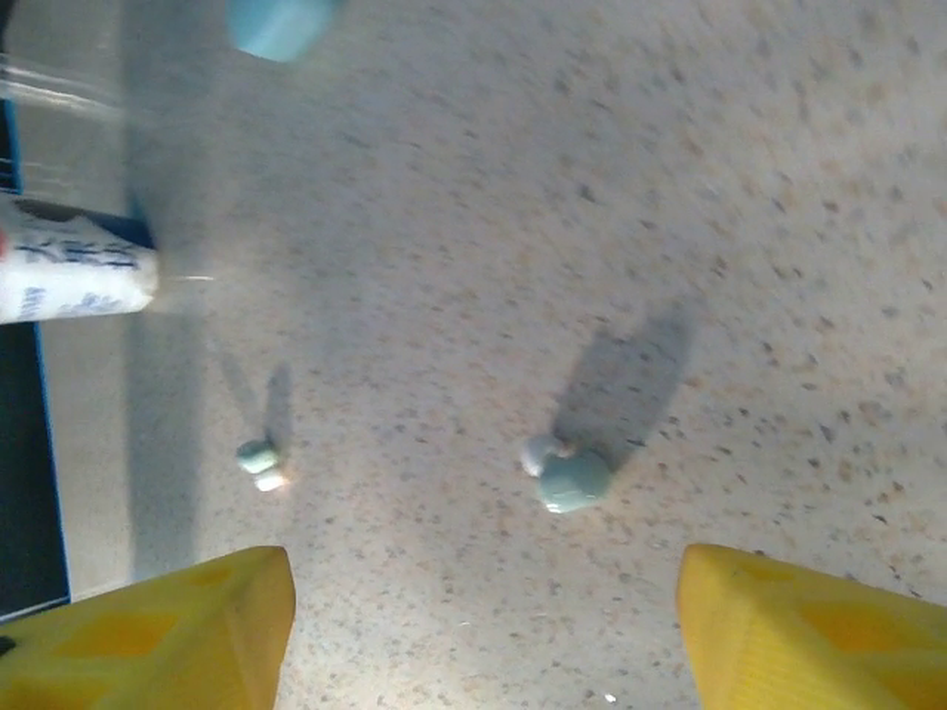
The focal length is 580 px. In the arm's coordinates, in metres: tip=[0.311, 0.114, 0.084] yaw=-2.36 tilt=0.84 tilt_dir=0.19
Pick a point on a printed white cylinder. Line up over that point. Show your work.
Printed white cylinder: pixel (74, 281)
Where the gripper would land: (676, 489)
Error right in the picture ≈ -0.342 m
Error up in the picture ≈ 0.076 m
Picture right, in the arm's axes = (cos(yaw), sin(yaw)) = (cos(-2.36), sin(-2.36)) = (-0.710, -0.704)
Picture up, in the arm's axes = (-sin(yaw), cos(yaw)) = (0.704, -0.710)
Move = error right × picture right + error up × picture up = -0.342 × (-0.710, -0.704) + 0.076 × (0.704, -0.710) = (0.296, 0.187) m
New position = tip + move = (0.311, 0.114) + (0.296, 0.187) = (0.607, 0.301) m
Distance to move = √(0.296² + 0.187²) = 0.350 m
Lined up already (within 0.02 m)? 0.350 ≥ 0.02, so no
